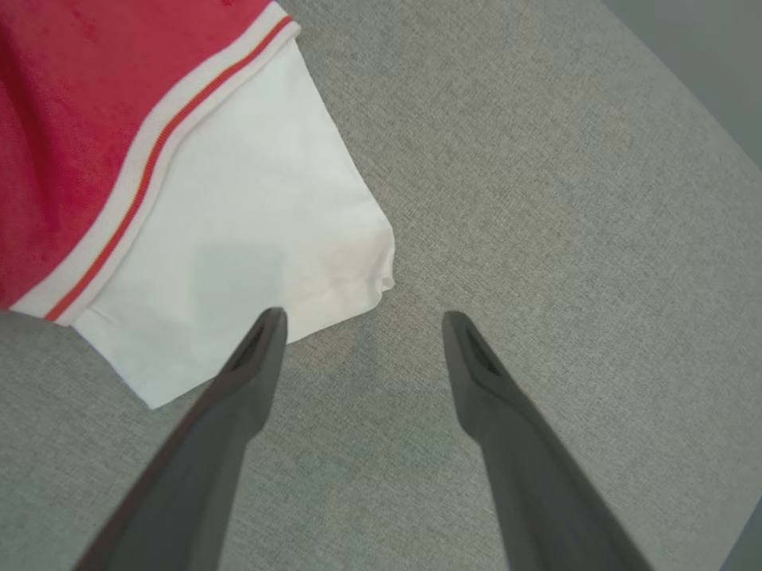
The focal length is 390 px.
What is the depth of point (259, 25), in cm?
16.3
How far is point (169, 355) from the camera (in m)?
0.167
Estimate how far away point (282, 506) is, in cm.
18.2
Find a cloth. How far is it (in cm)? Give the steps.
Position in the image: (267, 232)
Edge pixels: (117, 371), (349, 157)
Size in pixels = sqrt((349 - 117)**2 + (371 - 157)**2) = 316 px
Real size ~ 13.8 cm
Distance from the camera = focal length * real size / size in pixels = 390 * 13.8 / 316 = 17.0 cm
